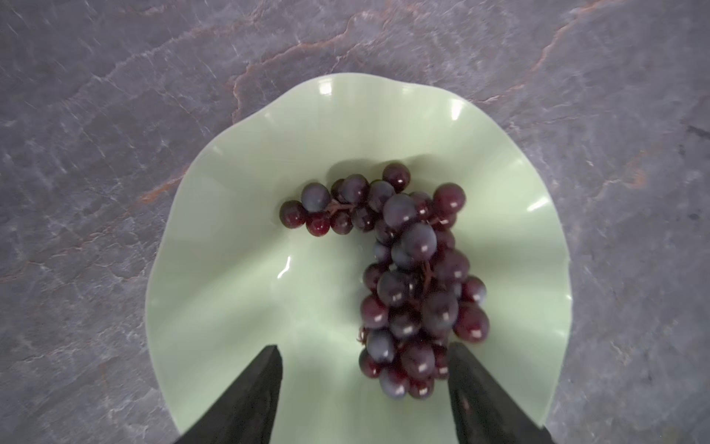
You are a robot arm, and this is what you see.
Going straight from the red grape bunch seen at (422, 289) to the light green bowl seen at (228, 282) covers 11.3 cm.
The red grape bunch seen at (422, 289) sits 13.8 cm from the camera.
